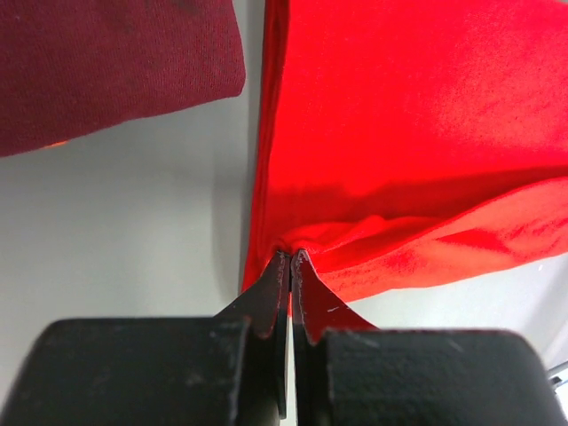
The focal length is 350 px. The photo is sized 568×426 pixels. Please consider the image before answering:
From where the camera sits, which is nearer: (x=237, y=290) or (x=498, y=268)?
(x=237, y=290)

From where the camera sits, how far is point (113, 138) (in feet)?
0.436

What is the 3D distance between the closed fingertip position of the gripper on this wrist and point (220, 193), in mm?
47

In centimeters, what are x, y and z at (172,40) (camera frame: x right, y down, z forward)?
(-3.3, -4.9, 9.7)

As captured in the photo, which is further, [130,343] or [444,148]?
[444,148]

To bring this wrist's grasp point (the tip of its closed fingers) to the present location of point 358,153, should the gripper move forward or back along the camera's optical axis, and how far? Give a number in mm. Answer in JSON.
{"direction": "forward", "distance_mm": 34}

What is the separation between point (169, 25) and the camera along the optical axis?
9.4cm

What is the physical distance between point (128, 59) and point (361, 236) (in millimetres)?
158

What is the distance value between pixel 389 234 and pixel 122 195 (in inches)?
6.14

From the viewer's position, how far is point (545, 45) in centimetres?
20.0

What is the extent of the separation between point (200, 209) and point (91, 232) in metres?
0.047

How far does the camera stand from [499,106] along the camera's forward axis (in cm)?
21.1

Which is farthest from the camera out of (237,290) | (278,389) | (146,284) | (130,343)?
(237,290)

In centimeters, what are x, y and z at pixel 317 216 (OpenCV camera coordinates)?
(1.6, 0.2, 19.5)

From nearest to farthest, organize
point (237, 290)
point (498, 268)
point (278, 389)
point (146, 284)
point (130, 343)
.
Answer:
point (130, 343), point (278, 389), point (146, 284), point (237, 290), point (498, 268)

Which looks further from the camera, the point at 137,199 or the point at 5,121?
the point at 137,199

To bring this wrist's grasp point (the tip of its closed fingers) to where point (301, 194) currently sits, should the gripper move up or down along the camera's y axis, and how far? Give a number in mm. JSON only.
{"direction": "up", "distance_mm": 29}

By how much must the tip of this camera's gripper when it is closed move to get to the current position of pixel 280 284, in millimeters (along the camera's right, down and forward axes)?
(-3, 2, -46)

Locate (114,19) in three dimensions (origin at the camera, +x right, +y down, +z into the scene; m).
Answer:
(-0.044, -0.049, 0.086)

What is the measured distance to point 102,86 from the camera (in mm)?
92

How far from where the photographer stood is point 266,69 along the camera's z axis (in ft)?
0.467

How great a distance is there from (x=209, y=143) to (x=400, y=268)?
163 millimetres

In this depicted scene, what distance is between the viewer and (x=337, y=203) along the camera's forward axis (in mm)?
197

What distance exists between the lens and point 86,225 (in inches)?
5.75

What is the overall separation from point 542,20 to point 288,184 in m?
0.167

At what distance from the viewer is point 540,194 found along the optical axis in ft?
0.905
